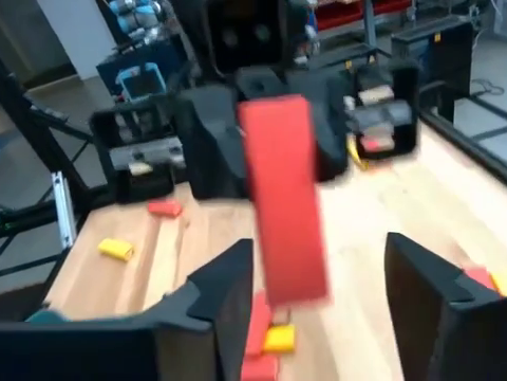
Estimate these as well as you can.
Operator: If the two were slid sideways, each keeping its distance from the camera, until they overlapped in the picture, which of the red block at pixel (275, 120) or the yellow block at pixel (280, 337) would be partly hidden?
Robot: The yellow block.
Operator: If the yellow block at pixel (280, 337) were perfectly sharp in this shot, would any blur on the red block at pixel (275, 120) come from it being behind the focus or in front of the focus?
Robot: In front of the focus.
